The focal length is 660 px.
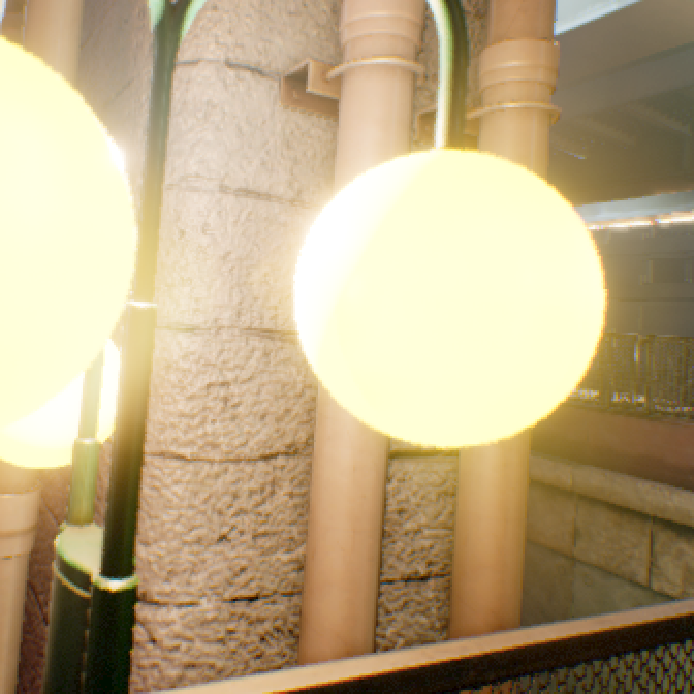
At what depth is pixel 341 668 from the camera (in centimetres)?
146

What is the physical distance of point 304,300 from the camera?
61cm

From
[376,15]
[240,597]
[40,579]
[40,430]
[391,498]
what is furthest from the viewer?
[40,579]

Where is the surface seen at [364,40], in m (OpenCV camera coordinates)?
(0.04, -0.83, 1.75)

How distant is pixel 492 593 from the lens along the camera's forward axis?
2.09 meters

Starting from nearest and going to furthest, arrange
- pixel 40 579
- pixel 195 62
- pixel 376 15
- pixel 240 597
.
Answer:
pixel 376 15 < pixel 195 62 < pixel 240 597 < pixel 40 579

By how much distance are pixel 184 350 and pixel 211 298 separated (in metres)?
0.17

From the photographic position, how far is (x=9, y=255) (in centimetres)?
32

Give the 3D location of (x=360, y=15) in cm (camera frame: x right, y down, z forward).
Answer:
(3, -90, 174)

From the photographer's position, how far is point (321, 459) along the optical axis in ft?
5.91

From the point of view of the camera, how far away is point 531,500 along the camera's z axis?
12.1m

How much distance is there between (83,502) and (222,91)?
4.59 ft

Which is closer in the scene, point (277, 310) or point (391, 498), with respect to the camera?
point (277, 310)

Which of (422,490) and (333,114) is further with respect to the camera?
(422,490)

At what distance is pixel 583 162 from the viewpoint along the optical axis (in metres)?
25.4

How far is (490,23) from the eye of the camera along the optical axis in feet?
6.92

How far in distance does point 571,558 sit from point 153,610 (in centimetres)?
1071

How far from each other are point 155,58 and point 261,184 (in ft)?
4.16

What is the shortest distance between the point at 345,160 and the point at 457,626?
1413mm

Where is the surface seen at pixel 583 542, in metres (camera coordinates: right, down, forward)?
(3.52, 2.94, 11.31)

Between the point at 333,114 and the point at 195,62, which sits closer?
the point at 195,62

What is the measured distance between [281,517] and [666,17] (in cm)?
1288

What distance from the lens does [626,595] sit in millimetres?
10773
